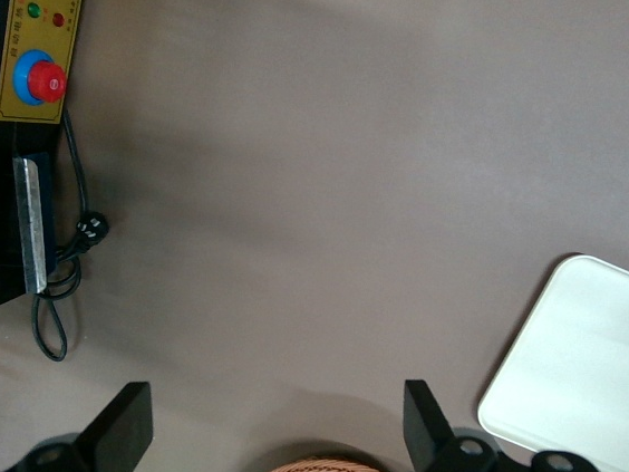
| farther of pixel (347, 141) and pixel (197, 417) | Pixel (197, 417) |
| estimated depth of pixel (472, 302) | 525 mm |
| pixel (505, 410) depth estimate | 549 mm |
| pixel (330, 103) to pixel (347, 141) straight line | 47 mm |
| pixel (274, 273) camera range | 539 mm |
